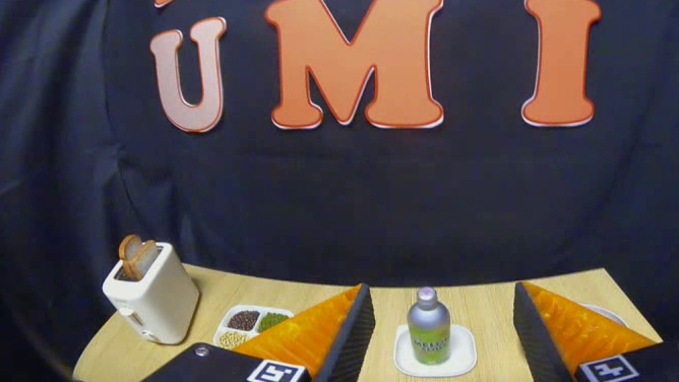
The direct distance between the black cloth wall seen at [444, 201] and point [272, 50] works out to 0.537 m.
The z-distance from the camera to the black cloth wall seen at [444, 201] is 0.699 m.
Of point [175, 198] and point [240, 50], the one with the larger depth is point [175, 198].
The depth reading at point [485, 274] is 0.756 m.
